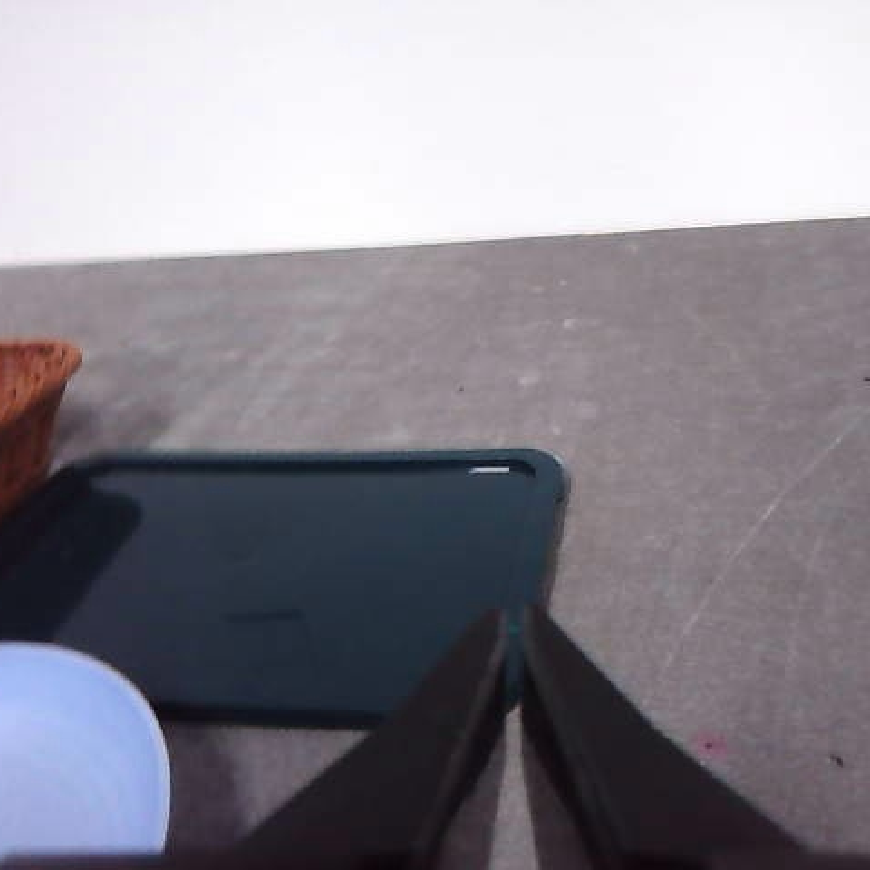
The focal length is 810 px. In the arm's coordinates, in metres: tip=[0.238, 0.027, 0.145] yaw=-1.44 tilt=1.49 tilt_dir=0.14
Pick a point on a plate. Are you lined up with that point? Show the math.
Plate: at (24, 762)
Where the gripper would land, going straight down: below the picture
Error right in the picture ≈ -0.185 m
Error up in the picture ≈ 0.105 m
Picture right, in the arm's axes = (cos(yaw), sin(yaw)) = (cos(-1.44), sin(-1.44)) = (0.130, -0.991)
Picture up, in the arm's axes = (-sin(yaw), cos(yaw)) = (0.991, 0.130)
Move = error right · picture right + error up · picture up = -0.185 · (0.130, -0.991) + 0.105 · (0.991, 0.130) = (0.080, 0.197) m
Goal = tip + move = (0.238, 0.027) + (0.080, 0.197) = (0.318, 0.224) m
Length of the move = √(0.080² + 0.197²) = 0.213 m
Lined up (within 0.02 m)? 0.213 ≥ 0.02, so no
